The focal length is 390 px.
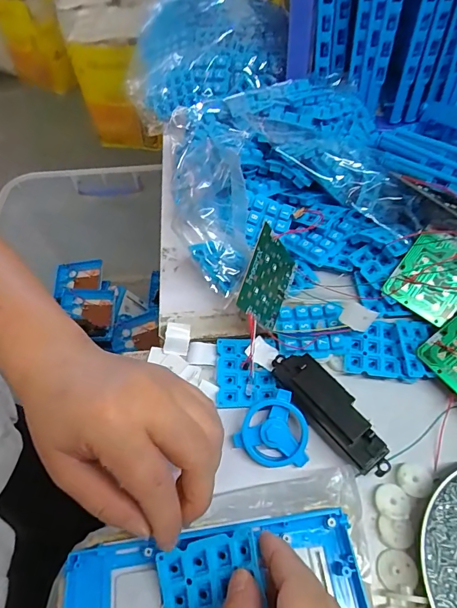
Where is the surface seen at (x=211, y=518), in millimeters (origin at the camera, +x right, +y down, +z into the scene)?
(-11, 132, 240)

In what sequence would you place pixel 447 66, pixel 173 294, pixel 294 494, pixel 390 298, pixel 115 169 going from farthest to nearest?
1. pixel 115 169
2. pixel 447 66
3. pixel 173 294
4. pixel 390 298
5. pixel 294 494

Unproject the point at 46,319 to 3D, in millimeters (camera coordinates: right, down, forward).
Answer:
(-124, 10, 266)

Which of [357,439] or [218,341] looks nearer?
[357,439]

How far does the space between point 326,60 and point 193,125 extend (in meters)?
0.178

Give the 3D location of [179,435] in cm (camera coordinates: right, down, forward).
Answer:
(-2.6, 6.9, 20.4)

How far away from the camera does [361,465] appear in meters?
0.265

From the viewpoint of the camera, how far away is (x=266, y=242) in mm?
309

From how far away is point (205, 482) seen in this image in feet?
0.684

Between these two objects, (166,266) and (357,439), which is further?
(166,266)

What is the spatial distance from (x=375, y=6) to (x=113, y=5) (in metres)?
1.303

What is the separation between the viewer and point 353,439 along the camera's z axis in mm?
264

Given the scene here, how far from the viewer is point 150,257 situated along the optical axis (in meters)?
1.215

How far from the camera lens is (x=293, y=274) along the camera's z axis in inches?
14.04

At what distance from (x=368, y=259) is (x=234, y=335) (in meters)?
0.142

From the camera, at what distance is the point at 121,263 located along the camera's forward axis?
124.3cm

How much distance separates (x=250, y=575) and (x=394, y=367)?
19.6cm

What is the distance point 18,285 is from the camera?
0.951 ft

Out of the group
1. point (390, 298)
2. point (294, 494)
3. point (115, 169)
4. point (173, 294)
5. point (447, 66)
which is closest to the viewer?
point (294, 494)

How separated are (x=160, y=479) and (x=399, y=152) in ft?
1.126

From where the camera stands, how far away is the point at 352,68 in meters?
0.451

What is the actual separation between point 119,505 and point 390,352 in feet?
0.784

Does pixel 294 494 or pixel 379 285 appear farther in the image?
pixel 379 285
